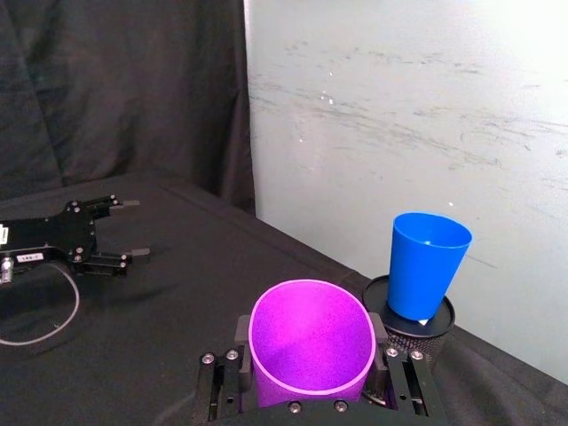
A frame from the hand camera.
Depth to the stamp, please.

No stamp in view

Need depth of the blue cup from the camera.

Approx. 27.5 centimeters

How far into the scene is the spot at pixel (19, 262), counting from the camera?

Approx. 34.6 centimeters

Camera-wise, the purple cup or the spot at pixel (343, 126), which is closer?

The purple cup

